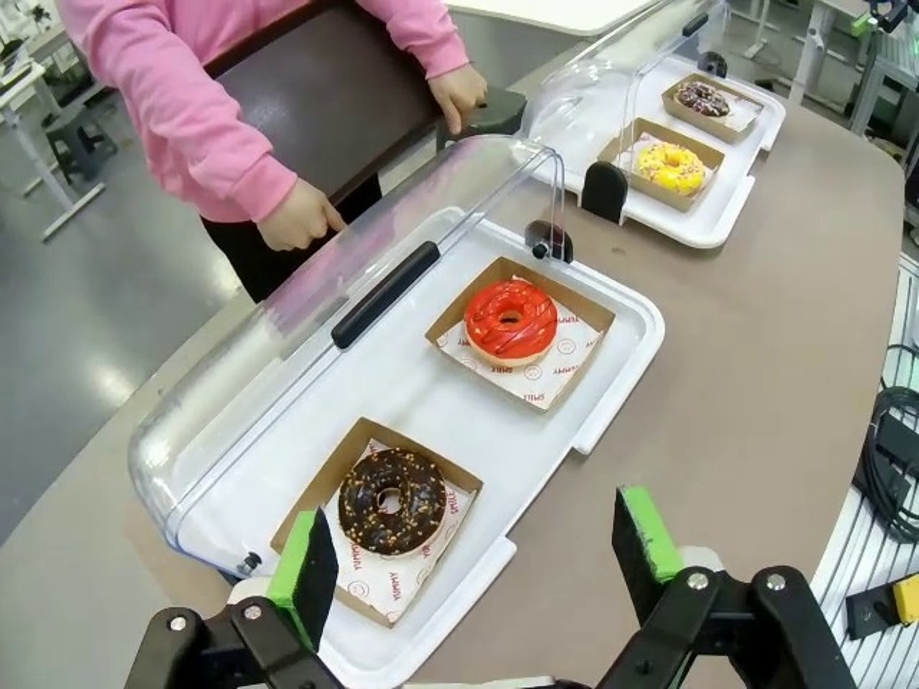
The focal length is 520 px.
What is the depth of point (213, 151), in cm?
47.9
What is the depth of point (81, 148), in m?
2.402
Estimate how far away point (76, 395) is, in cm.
168.4
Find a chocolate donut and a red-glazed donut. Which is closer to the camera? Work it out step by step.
Chocolate donut: at (407, 474), depth ≈ 42.0 cm
Red-glazed donut: at (511, 316), depth ≈ 52.8 cm
Compare the depths: 42.0 < 52.8
Answer: chocolate donut
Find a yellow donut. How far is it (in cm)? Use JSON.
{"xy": [671, 165], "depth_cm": 61.9}
